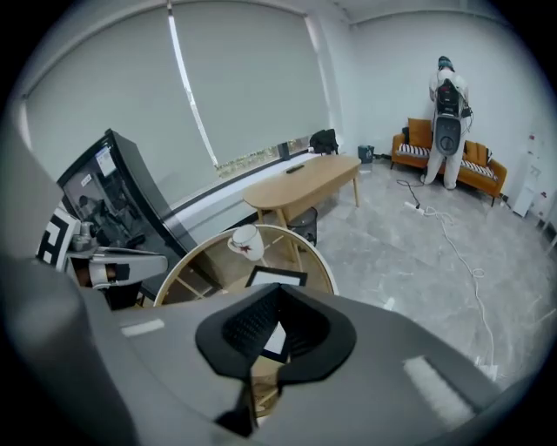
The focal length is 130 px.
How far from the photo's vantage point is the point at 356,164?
86.8 centimetres

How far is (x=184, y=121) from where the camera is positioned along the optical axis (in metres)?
0.80

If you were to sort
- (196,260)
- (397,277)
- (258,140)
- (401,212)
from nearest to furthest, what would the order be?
1. (196,260)
2. (397,277)
3. (401,212)
4. (258,140)

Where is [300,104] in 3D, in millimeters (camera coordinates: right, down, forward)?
(242, -1418, 1297)

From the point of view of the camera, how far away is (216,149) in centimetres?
105.8

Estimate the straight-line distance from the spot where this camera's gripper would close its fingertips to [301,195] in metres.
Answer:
0.58

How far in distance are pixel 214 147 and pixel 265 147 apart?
528mm

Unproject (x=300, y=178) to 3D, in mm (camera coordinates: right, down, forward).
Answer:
(132, -278, 853)

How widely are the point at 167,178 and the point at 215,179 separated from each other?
440 mm

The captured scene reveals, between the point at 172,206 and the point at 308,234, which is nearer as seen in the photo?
the point at 308,234

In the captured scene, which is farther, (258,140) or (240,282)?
(258,140)

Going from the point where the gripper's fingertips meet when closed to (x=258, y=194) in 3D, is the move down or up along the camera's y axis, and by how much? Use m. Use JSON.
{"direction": "up", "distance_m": 0.209}

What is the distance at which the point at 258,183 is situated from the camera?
979mm

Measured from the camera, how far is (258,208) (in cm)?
68.6

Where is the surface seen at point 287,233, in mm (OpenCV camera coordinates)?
(24, 48, 470)

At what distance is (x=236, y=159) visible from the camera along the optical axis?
4.035 feet

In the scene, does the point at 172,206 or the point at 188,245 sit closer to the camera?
the point at 188,245

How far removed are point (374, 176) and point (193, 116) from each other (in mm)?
2234

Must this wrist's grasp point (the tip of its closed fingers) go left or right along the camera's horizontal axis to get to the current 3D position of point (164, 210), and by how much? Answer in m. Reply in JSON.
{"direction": "left", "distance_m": 0.651}

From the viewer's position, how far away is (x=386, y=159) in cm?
204.2

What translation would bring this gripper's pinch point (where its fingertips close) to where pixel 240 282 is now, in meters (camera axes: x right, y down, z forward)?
(-0.200, 0.271, 0.517)

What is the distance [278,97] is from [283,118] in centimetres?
24.4

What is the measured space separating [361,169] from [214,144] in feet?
6.86

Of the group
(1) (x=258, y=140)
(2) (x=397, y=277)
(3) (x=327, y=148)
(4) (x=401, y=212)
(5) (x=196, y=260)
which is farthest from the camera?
(3) (x=327, y=148)

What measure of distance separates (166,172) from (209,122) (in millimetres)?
571

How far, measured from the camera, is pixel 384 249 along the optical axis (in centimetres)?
76.1

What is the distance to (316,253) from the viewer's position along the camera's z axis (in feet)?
1.21
